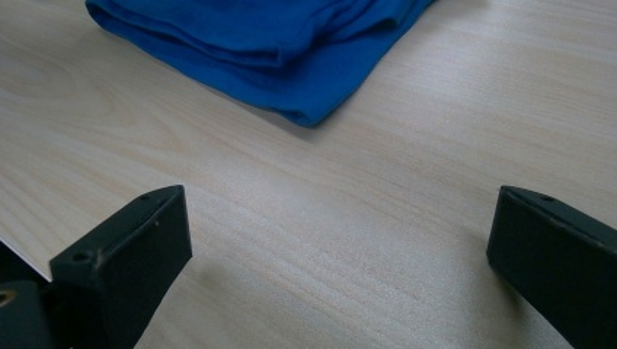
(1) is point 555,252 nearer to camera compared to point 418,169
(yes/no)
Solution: Yes.
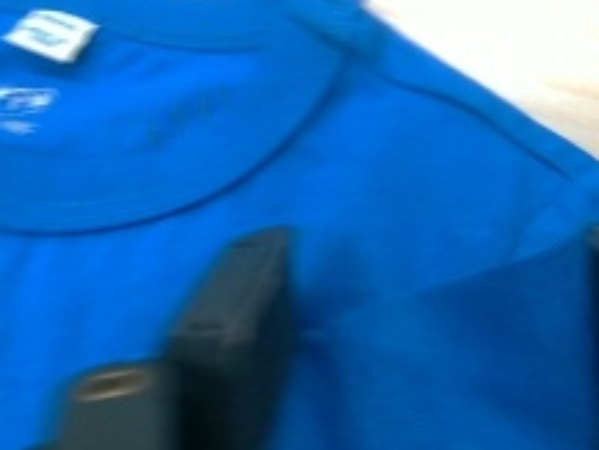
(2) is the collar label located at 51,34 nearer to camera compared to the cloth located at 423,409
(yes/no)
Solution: No.
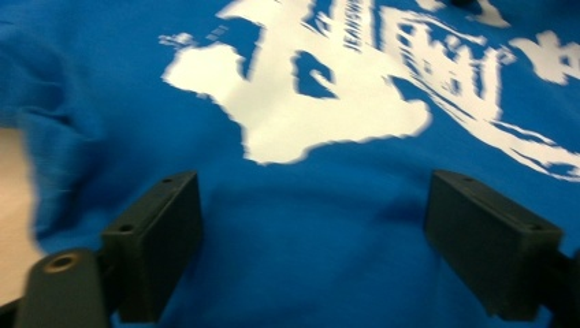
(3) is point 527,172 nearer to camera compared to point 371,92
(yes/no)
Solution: Yes.
